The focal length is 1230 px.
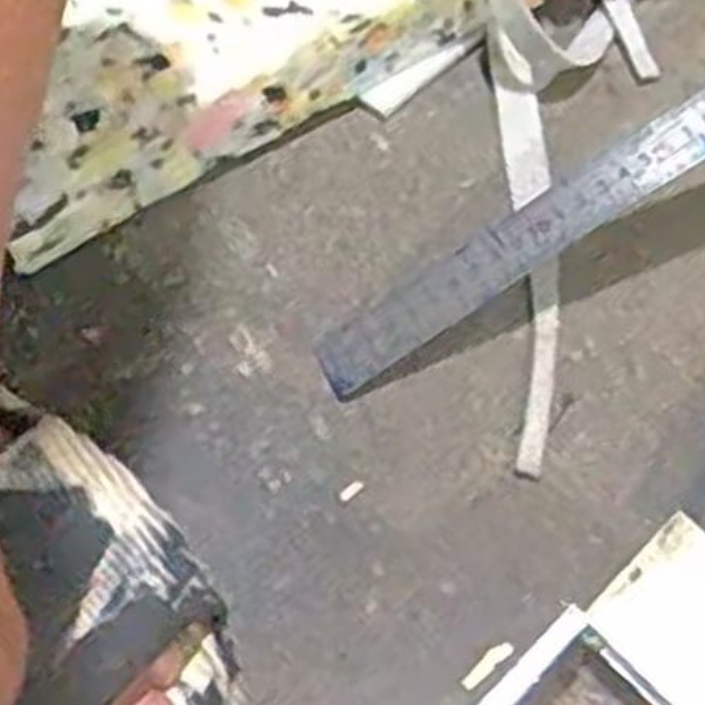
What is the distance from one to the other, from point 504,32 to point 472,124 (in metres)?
0.044

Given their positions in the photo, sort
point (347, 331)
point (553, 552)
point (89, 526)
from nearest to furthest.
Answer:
point (89, 526)
point (553, 552)
point (347, 331)

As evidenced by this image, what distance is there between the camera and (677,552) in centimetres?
37.2

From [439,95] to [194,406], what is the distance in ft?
0.646

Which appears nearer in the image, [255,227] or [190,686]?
[190,686]

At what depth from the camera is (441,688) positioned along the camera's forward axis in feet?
1.398

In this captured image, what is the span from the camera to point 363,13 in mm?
528

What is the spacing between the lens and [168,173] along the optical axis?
522 mm

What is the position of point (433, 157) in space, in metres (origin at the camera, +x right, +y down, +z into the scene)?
(0.036, -0.088, 0.550)

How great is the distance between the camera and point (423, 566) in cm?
44.8

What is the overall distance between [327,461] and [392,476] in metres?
0.025

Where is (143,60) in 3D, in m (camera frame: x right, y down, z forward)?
(-0.087, -0.122, 0.513)

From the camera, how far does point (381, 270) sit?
50.9 centimetres

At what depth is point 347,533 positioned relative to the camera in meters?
0.456

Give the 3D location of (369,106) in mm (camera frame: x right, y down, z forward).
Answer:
(8, -112, 555)

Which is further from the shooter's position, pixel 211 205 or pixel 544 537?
pixel 211 205

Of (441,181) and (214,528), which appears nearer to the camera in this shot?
(214,528)

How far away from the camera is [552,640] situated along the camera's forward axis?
1.026 ft

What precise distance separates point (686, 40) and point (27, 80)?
0.386 meters

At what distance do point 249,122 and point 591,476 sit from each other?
0.208m

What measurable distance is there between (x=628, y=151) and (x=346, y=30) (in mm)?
134

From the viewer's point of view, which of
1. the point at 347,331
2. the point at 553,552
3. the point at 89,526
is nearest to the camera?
the point at 89,526

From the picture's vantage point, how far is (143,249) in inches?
20.58
